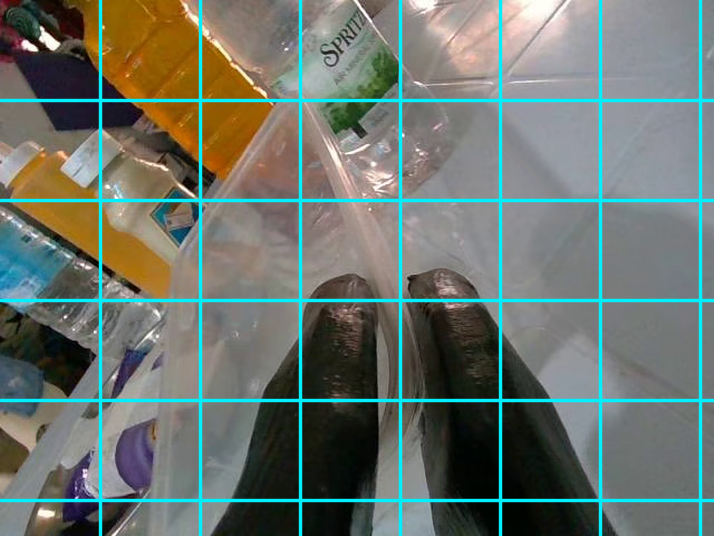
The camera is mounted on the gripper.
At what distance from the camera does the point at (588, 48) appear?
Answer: Roughly 21.2 cm.
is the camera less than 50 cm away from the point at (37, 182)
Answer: Yes.
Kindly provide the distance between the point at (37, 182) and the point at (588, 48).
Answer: Roughly 35.3 cm.
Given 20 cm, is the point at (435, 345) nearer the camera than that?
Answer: Yes.
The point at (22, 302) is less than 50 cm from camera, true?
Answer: Yes.
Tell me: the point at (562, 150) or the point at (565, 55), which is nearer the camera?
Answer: The point at (562, 150).
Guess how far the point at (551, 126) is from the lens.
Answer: Roughly 19.3 cm.
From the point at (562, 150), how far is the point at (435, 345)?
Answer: Roughly 13.9 cm.
